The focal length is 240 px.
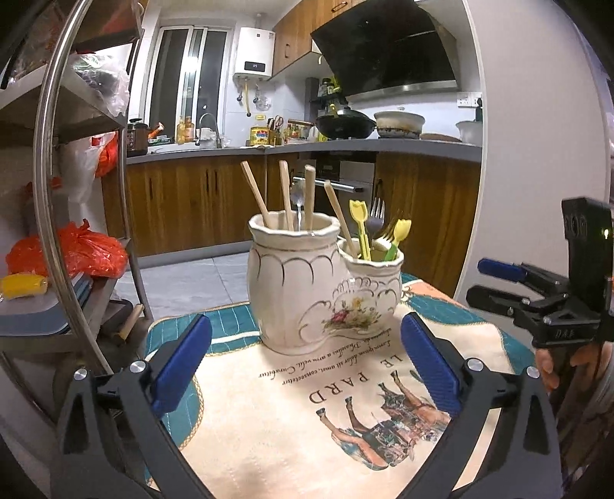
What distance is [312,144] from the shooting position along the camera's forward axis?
1.04 m

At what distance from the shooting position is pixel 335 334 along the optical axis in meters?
0.26

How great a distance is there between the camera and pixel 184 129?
168.3 centimetres

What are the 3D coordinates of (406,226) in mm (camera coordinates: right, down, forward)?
(119, -29, 254)

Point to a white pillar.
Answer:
(537, 154)

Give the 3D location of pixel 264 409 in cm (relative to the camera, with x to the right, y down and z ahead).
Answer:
(-3.3, 13.1, 16.3)

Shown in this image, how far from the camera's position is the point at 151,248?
140.6 cm

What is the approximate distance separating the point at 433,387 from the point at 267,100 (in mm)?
2372

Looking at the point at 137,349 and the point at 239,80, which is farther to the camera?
the point at 239,80

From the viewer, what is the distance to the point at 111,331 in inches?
21.17

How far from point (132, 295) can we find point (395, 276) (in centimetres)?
143.6

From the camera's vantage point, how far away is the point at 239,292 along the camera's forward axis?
4.157ft

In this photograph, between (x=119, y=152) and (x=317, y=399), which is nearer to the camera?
(x=317, y=399)

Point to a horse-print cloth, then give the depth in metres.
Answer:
(307, 422), 0.154 metres

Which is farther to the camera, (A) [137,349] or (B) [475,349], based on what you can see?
(A) [137,349]

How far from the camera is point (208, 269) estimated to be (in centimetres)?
149.6

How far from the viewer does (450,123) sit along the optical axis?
91.7 cm

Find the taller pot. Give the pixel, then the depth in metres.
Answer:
(294, 284), 0.191 metres

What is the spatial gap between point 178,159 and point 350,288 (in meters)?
1.52

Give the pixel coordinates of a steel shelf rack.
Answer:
(45, 191)

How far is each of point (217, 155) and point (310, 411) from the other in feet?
5.24
